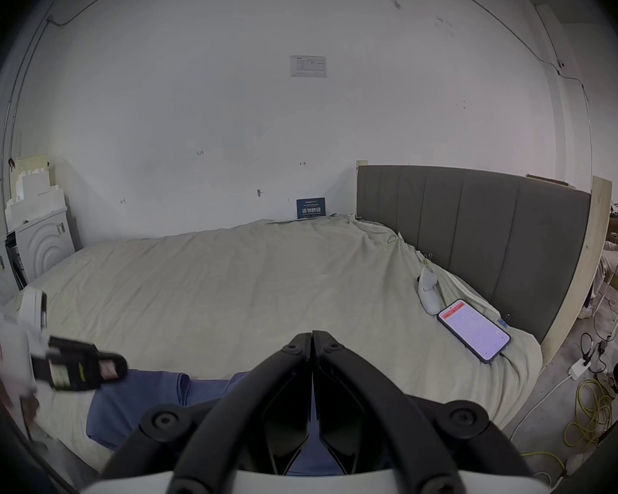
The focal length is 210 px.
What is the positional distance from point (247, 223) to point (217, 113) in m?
0.70

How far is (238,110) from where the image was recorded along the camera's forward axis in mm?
1004

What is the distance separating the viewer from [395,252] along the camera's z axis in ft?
2.09

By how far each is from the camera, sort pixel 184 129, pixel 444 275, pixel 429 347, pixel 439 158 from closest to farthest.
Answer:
pixel 429 347 → pixel 444 275 → pixel 184 129 → pixel 439 158

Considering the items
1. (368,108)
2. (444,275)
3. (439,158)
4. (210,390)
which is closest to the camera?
(210,390)

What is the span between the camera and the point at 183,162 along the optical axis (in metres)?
1.05

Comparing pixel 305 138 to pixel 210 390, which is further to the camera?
pixel 305 138

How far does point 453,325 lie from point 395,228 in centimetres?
49.1

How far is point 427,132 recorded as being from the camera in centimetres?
121.0

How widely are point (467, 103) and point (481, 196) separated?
166.7 cm

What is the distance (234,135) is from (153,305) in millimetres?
1003

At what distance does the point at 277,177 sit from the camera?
1186 millimetres

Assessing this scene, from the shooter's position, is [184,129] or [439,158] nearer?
[184,129]

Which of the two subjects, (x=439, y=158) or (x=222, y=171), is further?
(x=439, y=158)

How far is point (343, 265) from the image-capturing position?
60.9cm

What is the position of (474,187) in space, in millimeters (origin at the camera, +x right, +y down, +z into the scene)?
(385, -136, 373)

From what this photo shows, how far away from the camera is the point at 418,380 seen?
0.834 feet

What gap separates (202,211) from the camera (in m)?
1.17

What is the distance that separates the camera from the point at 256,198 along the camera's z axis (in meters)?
1.21

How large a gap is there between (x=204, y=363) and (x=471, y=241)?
2.057 ft

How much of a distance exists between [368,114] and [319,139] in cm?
37.1

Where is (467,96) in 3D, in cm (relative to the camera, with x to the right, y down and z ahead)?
(135.3, -129.2, 112.3)

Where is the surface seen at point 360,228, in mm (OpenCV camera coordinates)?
(222, -79, 893)
